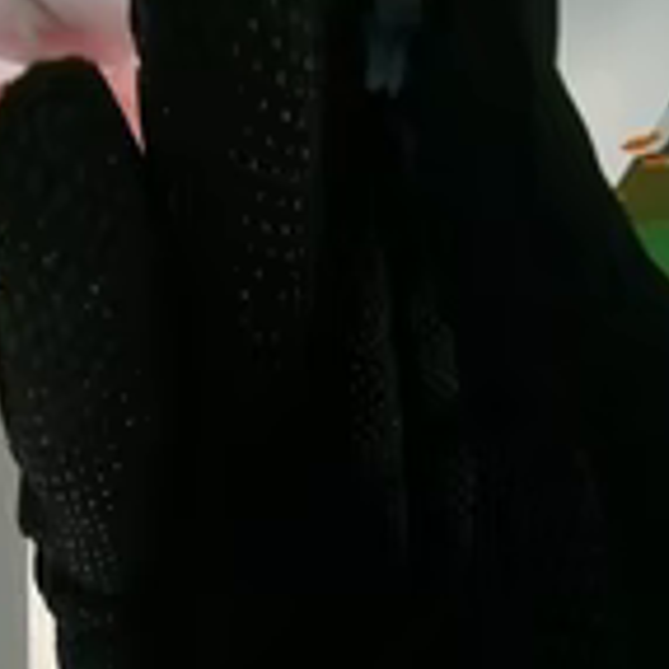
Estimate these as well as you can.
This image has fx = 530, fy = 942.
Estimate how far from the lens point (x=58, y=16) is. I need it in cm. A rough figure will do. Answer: 12 cm
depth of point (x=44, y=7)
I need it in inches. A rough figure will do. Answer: 5 in
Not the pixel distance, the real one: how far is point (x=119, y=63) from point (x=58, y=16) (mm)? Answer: 19 mm
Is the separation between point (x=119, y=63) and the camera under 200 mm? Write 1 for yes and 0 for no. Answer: 1
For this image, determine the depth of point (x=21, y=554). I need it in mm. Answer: 2601 mm
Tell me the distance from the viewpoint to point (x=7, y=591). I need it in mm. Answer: 2607 mm
